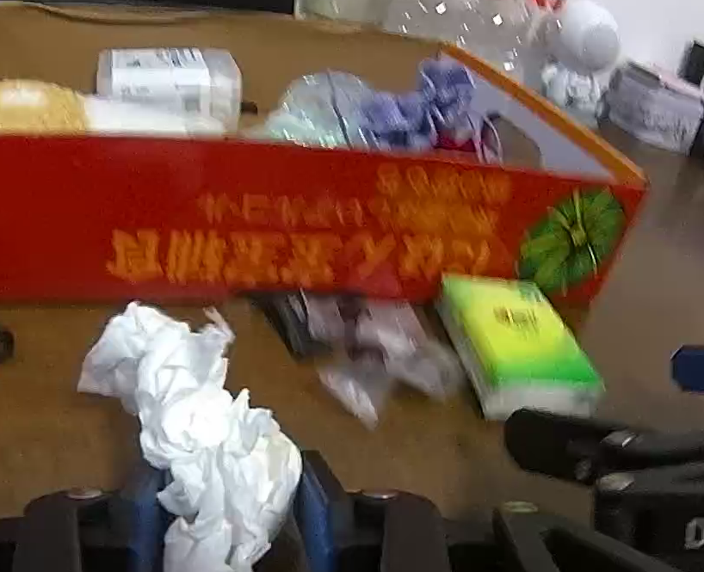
Measured from the camera, the farther of the red box at (237, 229) and the crumpled tissue at (206, 419) is the red box.
The distance between the lens and the spot at (451, 388) is 234 mm.
Seen from the camera, the spot at (10, 242) lies at a depth of 195 mm.
The spot at (600, 409) and the spot at (46, 17) differ in depth, and the closer of them is the spot at (600, 409).
The spot at (202, 423) is at a depth of 128 mm.
The vector from the spot at (525, 282) to the spot at (46, 17) has a length of 318 mm.
The spot at (41, 488) sits 157 mm from the camera.
